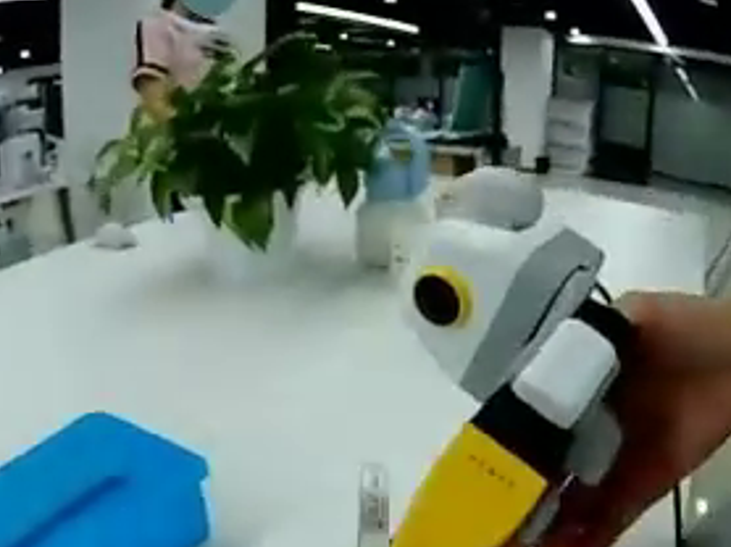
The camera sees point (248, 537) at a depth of 311 millimeters.
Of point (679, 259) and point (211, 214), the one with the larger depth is point (679, 259).
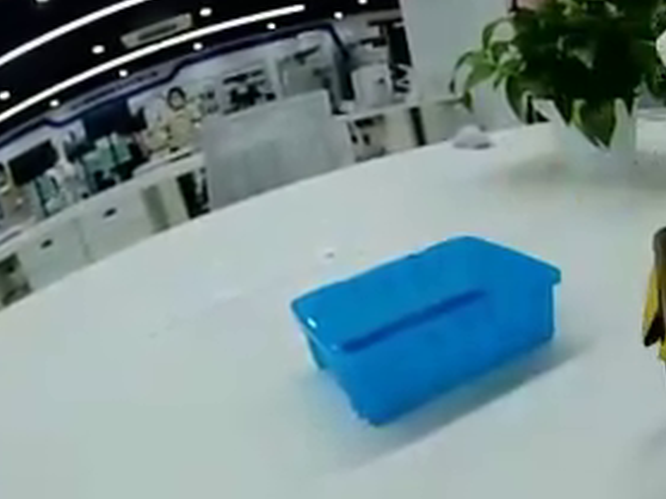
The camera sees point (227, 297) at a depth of 601 millimeters.
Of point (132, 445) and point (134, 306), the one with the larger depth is point (134, 306).
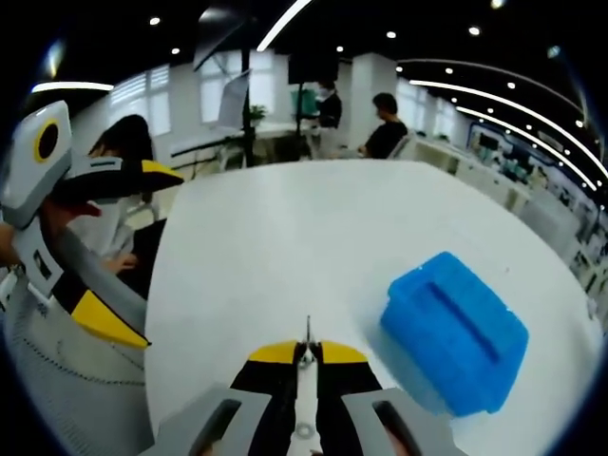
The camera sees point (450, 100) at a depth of 3535 millimeters.
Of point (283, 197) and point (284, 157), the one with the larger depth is point (284, 157).
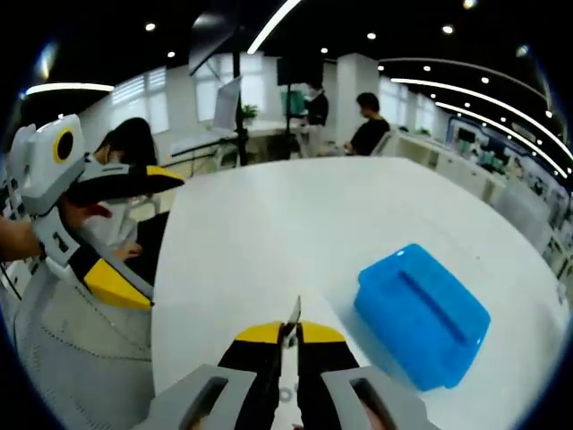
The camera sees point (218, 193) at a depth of 487 millimeters.
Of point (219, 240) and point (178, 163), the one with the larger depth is point (178, 163).
